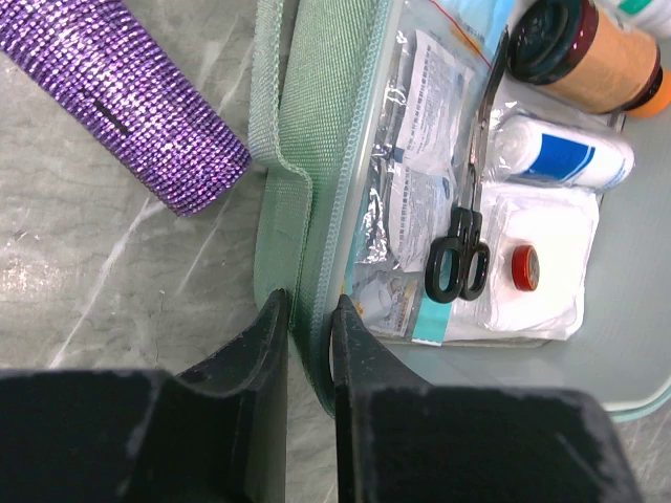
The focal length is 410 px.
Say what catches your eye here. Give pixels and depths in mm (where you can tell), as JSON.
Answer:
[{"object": "blue-and-white roll", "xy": [566, 151], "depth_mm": 214}, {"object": "brown bottle", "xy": [586, 52], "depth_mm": 192}, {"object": "purple glitter tube", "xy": [115, 101], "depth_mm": 132}, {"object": "red tape ring", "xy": [523, 266]}]

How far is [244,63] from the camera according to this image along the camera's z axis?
174 millimetres

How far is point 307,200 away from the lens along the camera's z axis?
13.7 centimetres

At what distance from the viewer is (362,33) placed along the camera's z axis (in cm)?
12.2

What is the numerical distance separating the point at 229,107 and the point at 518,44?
0.150 m

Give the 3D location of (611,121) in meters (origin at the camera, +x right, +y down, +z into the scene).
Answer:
(0.167, -0.080, 0.245)

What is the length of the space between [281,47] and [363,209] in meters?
0.079

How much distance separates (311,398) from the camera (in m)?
0.223

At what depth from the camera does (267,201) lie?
179 mm

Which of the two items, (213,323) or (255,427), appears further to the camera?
(213,323)

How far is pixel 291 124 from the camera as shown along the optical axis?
0.520 feet

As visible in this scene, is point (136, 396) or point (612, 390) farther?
point (612, 390)

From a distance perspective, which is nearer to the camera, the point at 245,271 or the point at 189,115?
the point at 189,115

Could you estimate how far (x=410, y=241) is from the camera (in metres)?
0.188

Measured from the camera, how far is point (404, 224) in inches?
7.18

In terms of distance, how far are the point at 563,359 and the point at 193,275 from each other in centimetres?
24.1

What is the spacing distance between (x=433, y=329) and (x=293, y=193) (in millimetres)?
126

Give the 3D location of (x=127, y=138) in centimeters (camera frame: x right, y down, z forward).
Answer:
(-7.0, -3.9, 13.7)
